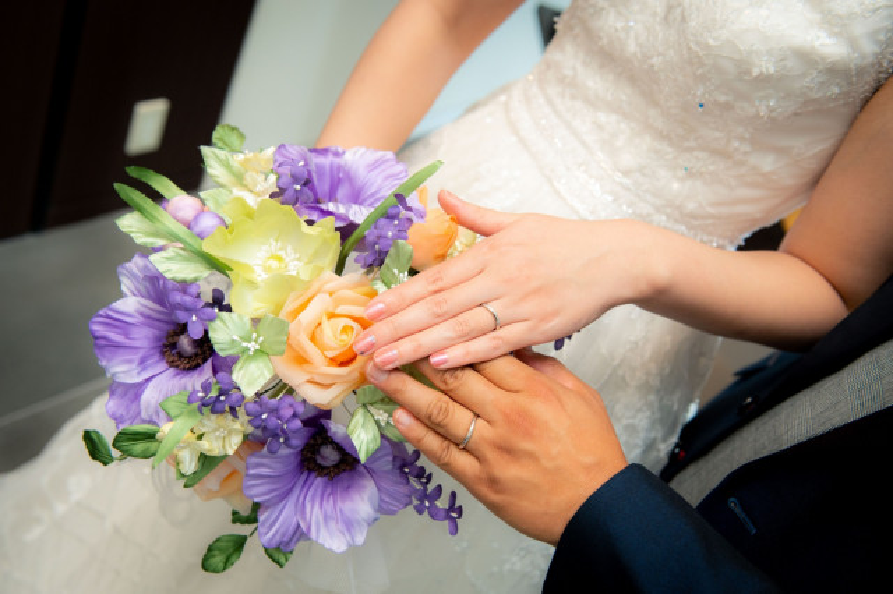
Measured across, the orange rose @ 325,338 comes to 7 cm.
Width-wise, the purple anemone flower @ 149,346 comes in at 10 cm.
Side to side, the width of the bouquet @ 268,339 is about 22 cm.
